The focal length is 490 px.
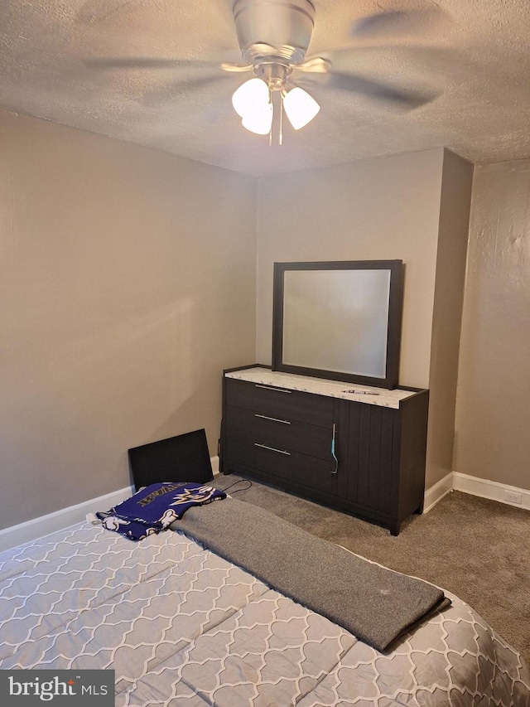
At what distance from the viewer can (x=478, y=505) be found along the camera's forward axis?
3418mm

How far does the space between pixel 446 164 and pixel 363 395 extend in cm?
155

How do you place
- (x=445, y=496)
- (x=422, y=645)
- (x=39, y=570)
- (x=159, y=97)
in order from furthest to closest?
(x=445, y=496) → (x=159, y=97) → (x=39, y=570) → (x=422, y=645)

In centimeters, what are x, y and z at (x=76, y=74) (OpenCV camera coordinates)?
(-79, -116, 203)

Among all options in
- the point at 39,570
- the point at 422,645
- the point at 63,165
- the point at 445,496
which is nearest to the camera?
the point at 422,645

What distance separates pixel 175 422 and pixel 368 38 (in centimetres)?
265

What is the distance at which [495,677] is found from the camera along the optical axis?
1485 mm

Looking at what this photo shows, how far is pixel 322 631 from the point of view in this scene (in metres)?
1.51

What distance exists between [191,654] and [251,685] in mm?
207

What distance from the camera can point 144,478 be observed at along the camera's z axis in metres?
3.28

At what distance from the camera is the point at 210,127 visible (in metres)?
2.69

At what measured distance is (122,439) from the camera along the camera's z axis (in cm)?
321

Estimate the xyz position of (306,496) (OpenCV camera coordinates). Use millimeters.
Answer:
(299, 1026, 3477)

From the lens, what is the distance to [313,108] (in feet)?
6.21

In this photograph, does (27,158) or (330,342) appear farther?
(330,342)

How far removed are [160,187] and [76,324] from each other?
3.59 ft

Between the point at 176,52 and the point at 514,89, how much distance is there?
1433 millimetres

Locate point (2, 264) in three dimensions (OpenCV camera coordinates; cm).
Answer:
(-139, -47, 257)

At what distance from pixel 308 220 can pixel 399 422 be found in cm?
170

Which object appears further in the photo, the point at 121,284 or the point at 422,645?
the point at 121,284

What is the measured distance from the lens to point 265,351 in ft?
13.5

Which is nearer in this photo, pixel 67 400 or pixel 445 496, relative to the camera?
pixel 67 400

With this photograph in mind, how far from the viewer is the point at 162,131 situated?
9.18 ft
